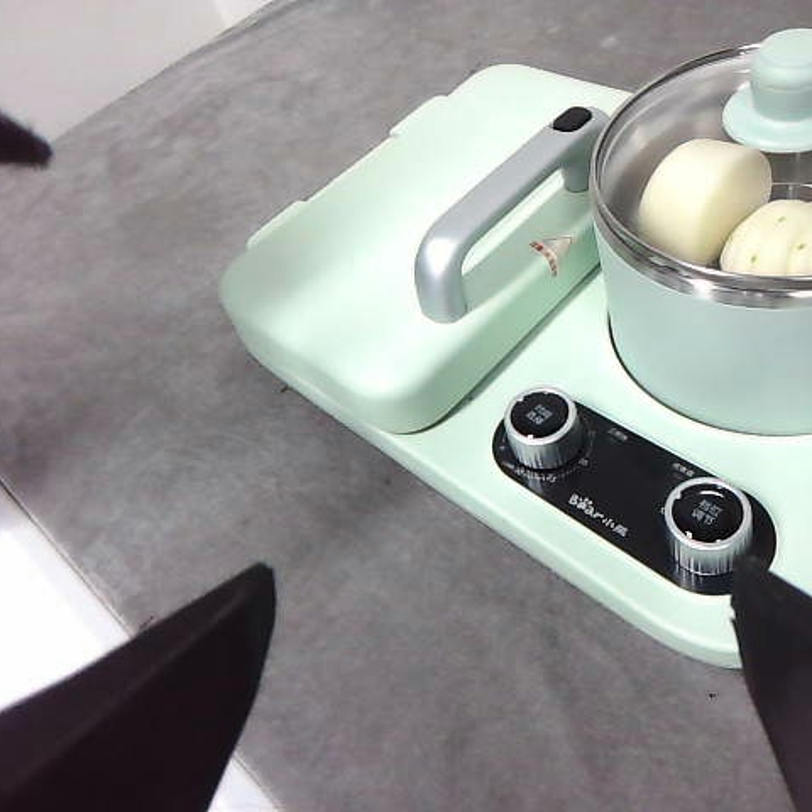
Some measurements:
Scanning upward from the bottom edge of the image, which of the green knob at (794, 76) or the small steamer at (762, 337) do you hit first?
the small steamer

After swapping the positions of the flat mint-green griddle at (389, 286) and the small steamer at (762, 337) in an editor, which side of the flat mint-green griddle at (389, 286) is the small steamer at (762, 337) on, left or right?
left

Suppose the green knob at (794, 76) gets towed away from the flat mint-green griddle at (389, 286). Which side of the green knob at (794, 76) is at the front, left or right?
right

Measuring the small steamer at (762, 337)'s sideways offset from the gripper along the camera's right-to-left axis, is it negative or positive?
negative

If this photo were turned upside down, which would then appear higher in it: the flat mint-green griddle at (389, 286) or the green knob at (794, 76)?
the flat mint-green griddle

